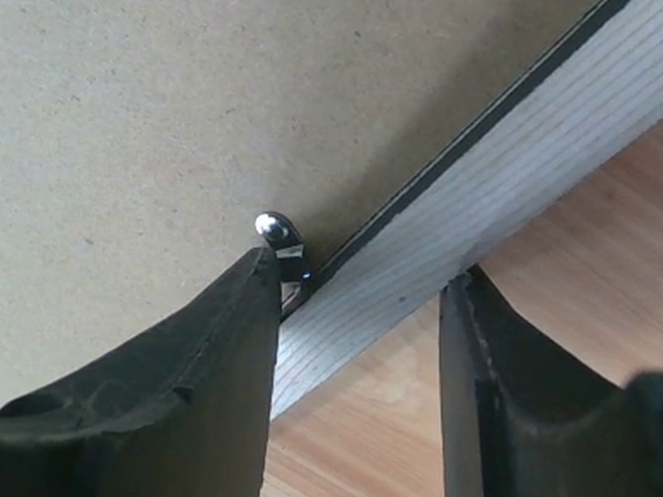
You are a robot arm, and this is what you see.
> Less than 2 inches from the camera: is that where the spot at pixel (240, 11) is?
No.
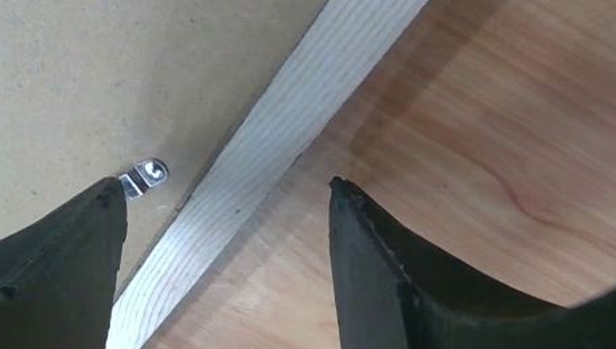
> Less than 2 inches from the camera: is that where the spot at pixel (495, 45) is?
No.
